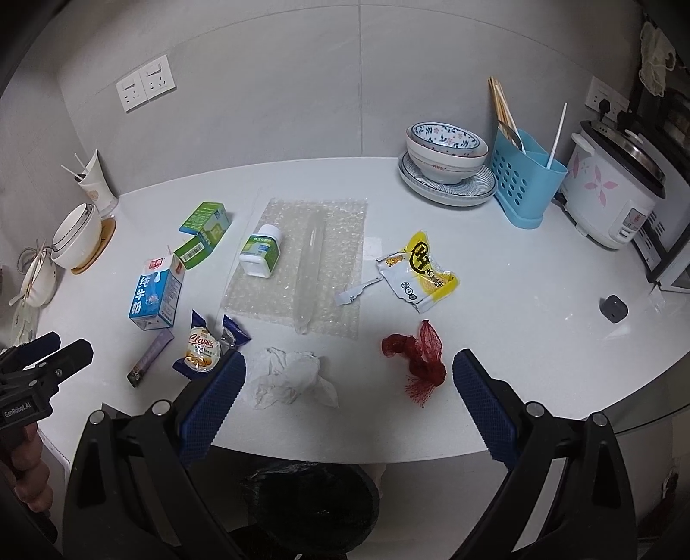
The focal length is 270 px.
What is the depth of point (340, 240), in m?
0.393
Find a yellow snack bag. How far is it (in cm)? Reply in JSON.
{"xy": [413, 275], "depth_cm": 34.3}
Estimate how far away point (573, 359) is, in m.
0.267
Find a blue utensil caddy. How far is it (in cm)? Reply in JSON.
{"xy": [528, 185], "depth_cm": 34.9}
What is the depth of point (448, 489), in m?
0.760
